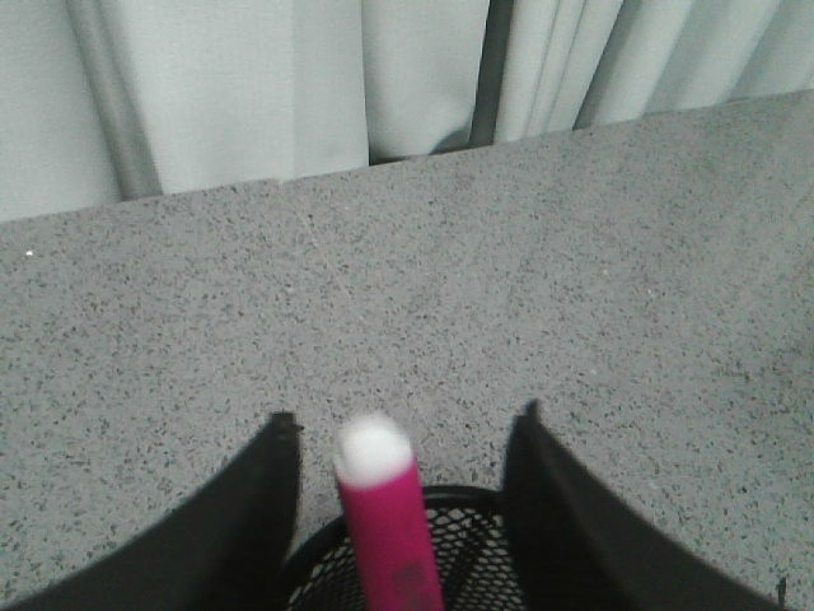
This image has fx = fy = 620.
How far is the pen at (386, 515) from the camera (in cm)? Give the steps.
Real span ≈ 1.5 cm
Edge pixels: (347, 524), (426, 508)
Span in the image = √((426 − 347)² + (524 − 508)²) = 81 px
Depth = focal length × real span / span in the image = 620 × 1.5 / 81 = 11.5 cm
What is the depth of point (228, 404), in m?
0.25
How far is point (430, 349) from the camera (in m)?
0.29
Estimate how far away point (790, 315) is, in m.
0.35
